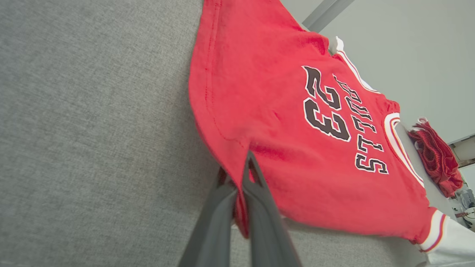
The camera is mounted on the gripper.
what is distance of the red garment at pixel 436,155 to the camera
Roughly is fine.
44 centimetres
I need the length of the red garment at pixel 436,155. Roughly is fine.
18 centimetres
